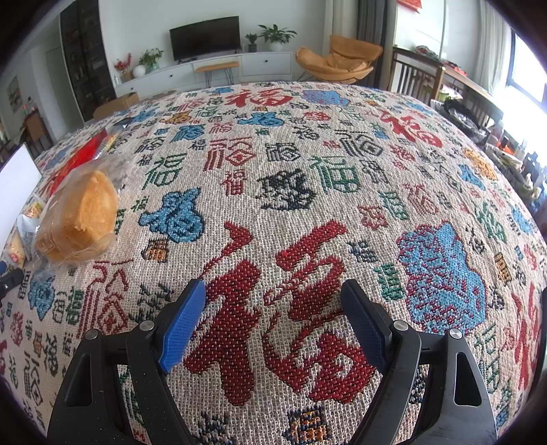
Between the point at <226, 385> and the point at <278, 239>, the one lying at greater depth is the point at <278, 239>.
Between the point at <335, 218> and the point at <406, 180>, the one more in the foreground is the point at <335, 218>.
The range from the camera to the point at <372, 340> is 0.07 metres.
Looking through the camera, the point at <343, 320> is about 0.10 metres away.
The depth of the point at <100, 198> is 0.13 metres.
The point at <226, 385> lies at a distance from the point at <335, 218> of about 0.13 metres.
